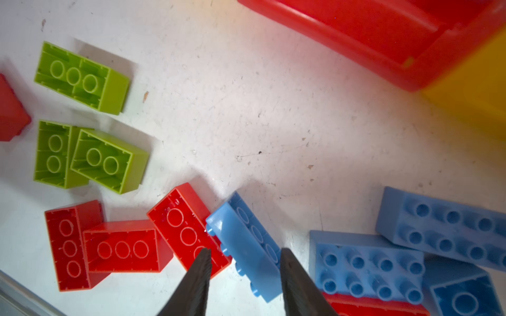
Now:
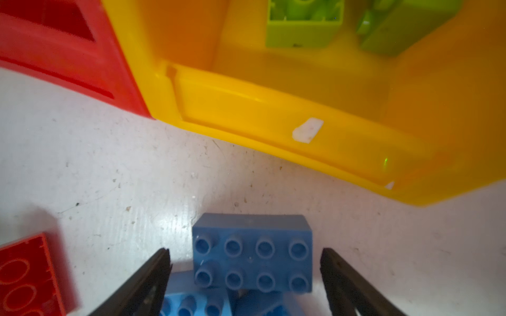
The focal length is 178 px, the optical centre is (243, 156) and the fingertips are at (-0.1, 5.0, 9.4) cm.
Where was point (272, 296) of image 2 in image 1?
[472, 267]
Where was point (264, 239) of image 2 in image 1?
[486, 217]
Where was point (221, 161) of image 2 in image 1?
[415, 143]
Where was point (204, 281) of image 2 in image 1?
[415, 240]
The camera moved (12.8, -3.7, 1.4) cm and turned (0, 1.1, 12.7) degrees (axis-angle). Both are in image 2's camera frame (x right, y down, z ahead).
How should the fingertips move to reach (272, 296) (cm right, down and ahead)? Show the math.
Same point in image 1: (472, 267)
Lens distortion: small
With the camera's turn undone = (472, 267) rotated by (0, -1.1, -12.7) degrees = (481, 213)
Parallax in x = 481 - 272 = 209 px
Pixels from centre = 481 - 243 = 238 px
Depth = (focal length × move right - pixels from centre × move ahead) / parallax = (178 × 12.8 - 238 × 1.4) / 209 = (2278.4 - 333.2) / 209 = 1945.2 / 209 = 9.3 cm
Right of the camera ≈ 1.5 cm
Down from the camera ≈ 6.9 cm
From the fingertips = (right, down, depth) - fingertips = (1.5, 6.9, 9.3) - (-0.1, 5.0, 9.4) = (1.6, 1.9, -0.1) cm
If I closed now, would that point be between the fingertips? maybe
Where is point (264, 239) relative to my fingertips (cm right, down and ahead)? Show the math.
Same point in image 1: (486, 217)
Lens distortion: small
With the camera's turn undone = (486, 217) rotated by (0, -1.1, -12.7) degrees = (484, 162)
Parallax in x = 484 - 264 = 220 px
Pixels from centre = 484 - 243 = 241 px
Depth = (focal length × move right - pixels from centre × move ahead) / parallax = (178 × 12.8 - 241 × 1.4) / 220 = (2278.4 - 337.4) / 220 = 1941 / 220 = 8.8 cm
Right of the camera ≈ 1.0 cm
Down from the camera ≈ 3.9 cm
From the fingertips = (right, down, depth) - fingertips = (1.0, 3.9, 8.8) - (-0.1, 5.0, 9.4) = (1.1, -1.1, -0.6) cm
If I closed now, would that point be between the fingertips? maybe
